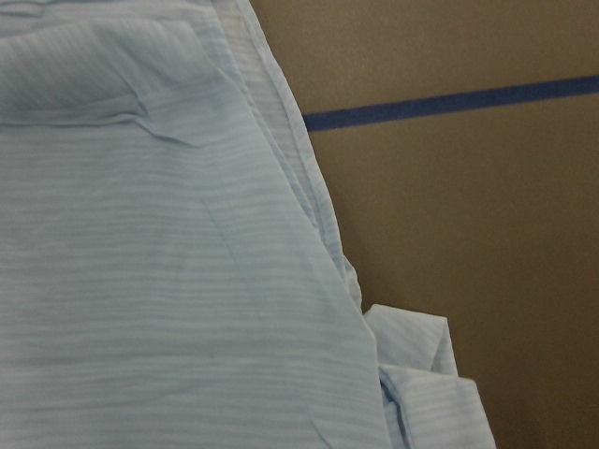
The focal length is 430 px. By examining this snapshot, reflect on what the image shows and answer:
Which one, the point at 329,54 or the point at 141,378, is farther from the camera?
the point at 329,54

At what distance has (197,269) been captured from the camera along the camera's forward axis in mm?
208

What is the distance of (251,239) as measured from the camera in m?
0.211

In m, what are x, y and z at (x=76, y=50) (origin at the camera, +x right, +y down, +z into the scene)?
(-0.113, -0.087, 0.217)

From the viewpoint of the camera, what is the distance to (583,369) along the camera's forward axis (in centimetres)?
21.2

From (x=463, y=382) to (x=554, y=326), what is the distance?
0.205ft

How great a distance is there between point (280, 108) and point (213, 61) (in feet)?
0.136

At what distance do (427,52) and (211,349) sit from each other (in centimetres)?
19.0

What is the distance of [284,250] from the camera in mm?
210

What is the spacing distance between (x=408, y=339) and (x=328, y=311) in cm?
4.0

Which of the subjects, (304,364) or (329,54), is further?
(329,54)

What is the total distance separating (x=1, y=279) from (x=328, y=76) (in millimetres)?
189

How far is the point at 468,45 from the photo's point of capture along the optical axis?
23.7 centimetres

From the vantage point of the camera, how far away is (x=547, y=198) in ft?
0.739

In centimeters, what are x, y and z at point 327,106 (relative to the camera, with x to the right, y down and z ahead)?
(1.4, -6.1, 22.7)

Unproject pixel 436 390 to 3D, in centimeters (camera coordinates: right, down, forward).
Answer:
(6.0, 7.4, 19.1)

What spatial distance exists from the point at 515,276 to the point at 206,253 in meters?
0.155

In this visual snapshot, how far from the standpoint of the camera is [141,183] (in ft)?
0.700

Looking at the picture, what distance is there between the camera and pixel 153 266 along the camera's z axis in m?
0.208

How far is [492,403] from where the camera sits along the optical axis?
0.208m

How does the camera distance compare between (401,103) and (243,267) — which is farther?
(401,103)
